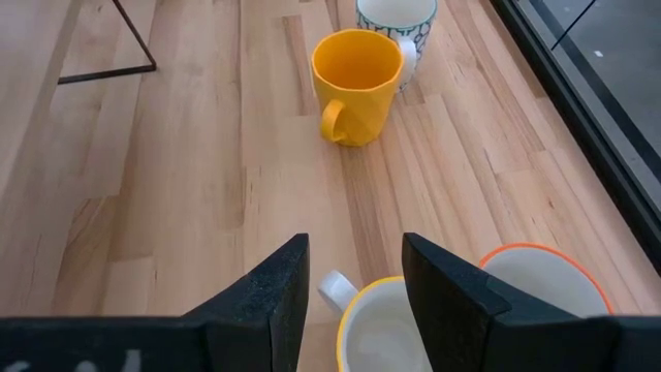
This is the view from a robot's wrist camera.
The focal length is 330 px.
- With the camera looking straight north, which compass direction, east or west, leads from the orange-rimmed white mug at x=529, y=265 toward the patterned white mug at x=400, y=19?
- west
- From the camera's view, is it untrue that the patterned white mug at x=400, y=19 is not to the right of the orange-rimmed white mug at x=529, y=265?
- no
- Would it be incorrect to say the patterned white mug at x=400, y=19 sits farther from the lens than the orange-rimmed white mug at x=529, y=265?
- no
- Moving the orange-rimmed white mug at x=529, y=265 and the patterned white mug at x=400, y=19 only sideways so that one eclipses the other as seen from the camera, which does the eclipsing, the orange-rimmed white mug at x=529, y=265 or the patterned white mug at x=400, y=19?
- the orange-rimmed white mug
